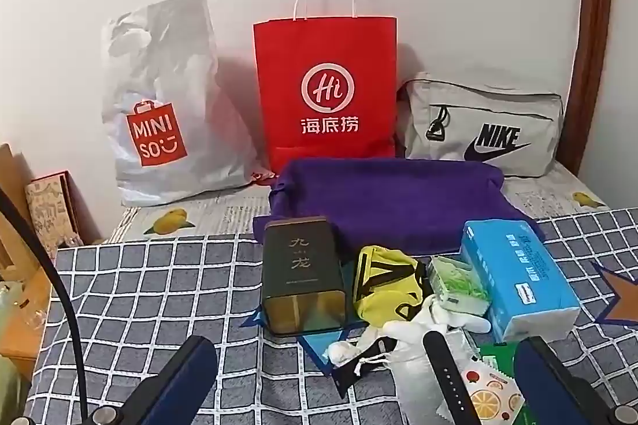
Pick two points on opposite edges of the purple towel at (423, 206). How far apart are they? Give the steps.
Real span ≈ 34.9 cm
Opposite edges: (270, 205), (514, 207)
Apparent span = √((514 − 270)² + (207 − 205)²) = 244 px
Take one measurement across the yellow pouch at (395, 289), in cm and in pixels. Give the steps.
Real span ≈ 7.8 cm
Opposite edges: (353, 282), (424, 295)
Apparent span = √((424 − 353)² + (295 − 282)²) = 72 px
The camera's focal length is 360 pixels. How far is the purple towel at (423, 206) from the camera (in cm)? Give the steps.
Distance from the camera = focal length × real span / apparent span = 360 × 34.9 / 244 = 51.5 cm
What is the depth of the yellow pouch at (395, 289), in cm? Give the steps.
Distance from the camera = focal length × real span / apparent span = 360 × 7.8 / 72 = 39.0 cm
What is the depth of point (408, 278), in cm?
39.8
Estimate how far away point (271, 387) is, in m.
0.297
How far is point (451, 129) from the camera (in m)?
0.592
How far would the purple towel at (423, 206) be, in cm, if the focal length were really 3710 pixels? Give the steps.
Distance from the camera = focal length × real span / apparent span = 3710 × 34.9 / 244 = 530.7 cm
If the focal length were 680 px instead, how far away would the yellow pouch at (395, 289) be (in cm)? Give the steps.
Distance from the camera = focal length × real span / apparent span = 680 × 7.8 / 72 = 73.7 cm
